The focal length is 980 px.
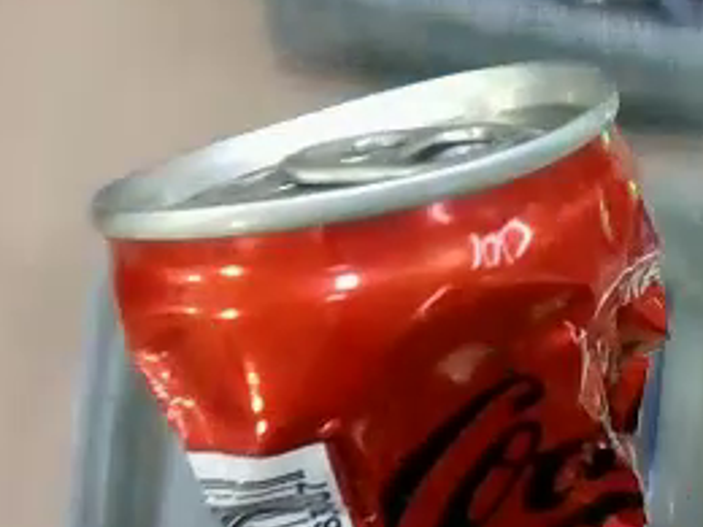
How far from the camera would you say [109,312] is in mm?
338

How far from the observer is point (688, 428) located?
0.357m

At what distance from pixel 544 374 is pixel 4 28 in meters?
0.433

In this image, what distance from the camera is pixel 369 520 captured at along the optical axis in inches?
4.27

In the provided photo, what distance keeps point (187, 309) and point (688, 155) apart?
1.150 feet

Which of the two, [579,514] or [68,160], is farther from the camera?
[68,160]

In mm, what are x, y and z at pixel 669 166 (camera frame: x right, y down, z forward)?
(137, -42, 408)

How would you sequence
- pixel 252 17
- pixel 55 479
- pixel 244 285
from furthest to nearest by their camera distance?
pixel 252 17, pixel 55 479, pixel 244 285

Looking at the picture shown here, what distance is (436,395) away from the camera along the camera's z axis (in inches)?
4.13

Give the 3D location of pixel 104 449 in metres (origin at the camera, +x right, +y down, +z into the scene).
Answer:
(-0.088, 0.065, 0.335)

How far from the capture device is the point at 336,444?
105 mm

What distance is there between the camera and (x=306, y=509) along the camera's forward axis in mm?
107

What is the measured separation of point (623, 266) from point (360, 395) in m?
0.035

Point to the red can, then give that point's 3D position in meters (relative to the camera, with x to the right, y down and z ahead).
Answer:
(431, 468), at (0.009, 0.023, 0.108)

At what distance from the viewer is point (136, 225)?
0.107 meters

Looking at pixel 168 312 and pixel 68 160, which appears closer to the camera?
pixel 168 312

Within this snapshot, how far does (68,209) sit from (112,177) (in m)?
0.025

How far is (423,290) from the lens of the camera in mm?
100
